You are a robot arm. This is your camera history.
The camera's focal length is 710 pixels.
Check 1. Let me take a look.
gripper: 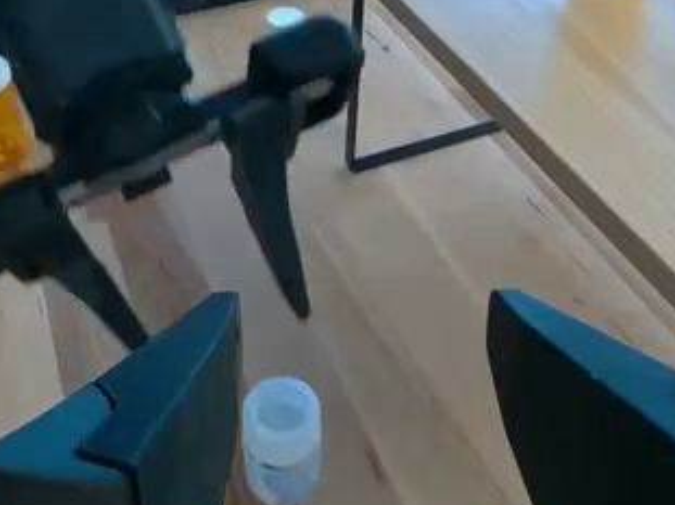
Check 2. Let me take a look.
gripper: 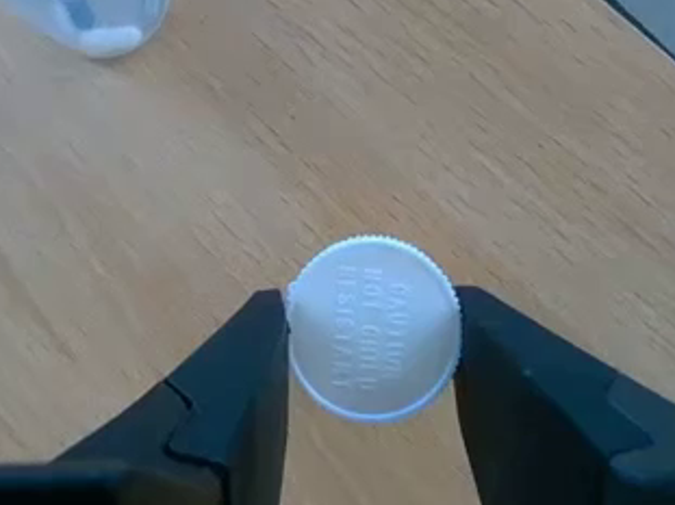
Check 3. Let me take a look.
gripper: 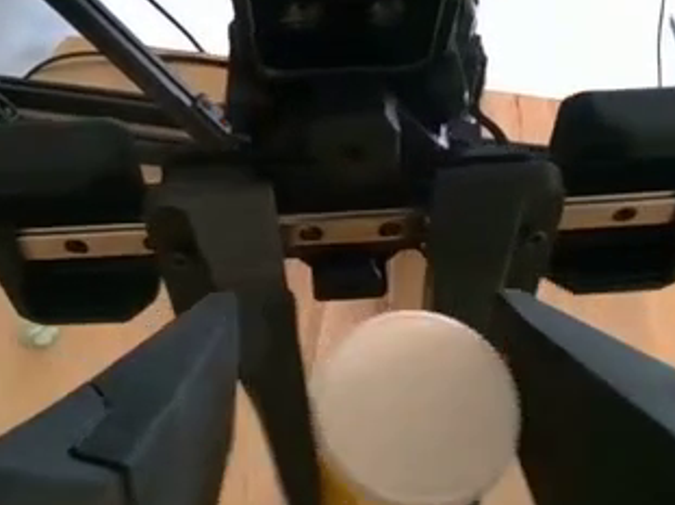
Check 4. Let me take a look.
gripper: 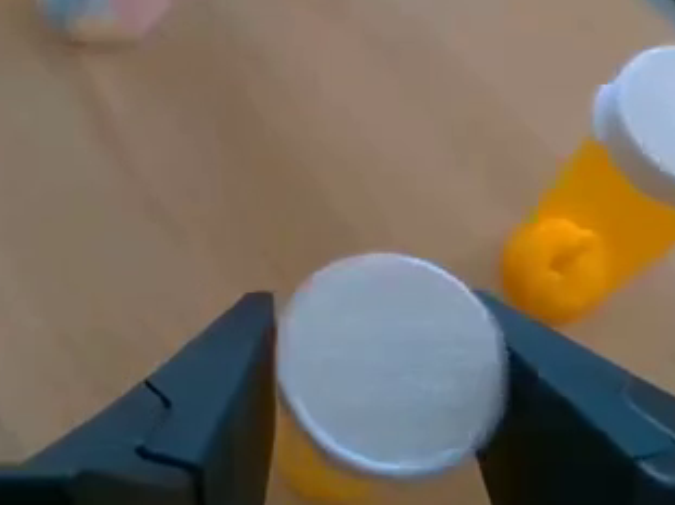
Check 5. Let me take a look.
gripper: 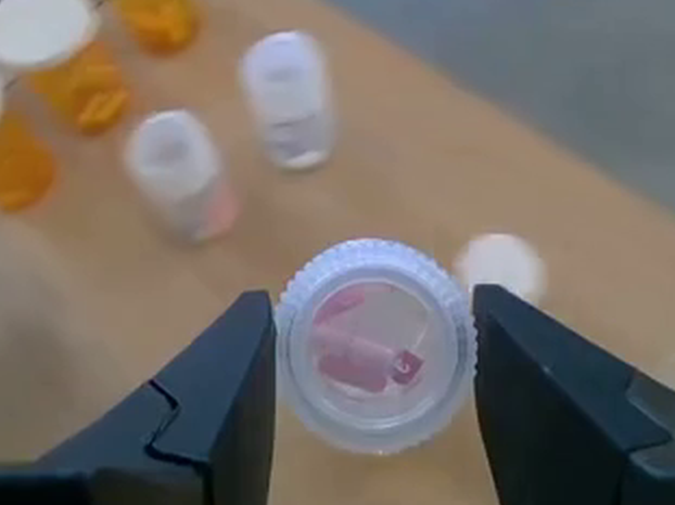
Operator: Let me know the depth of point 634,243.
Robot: Approximately 0.296 metres.
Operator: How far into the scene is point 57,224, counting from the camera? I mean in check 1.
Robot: Approximately 0.244 metres.
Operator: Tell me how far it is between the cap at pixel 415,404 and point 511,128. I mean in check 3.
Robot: Approximately 0.574 metres.
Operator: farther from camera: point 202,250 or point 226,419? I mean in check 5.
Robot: Point 202,250.
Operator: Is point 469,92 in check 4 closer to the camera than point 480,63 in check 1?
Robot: Yes.
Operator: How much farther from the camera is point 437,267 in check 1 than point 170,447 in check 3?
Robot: 0.345 metres.
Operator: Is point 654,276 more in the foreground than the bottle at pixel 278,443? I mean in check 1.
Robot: Yes.
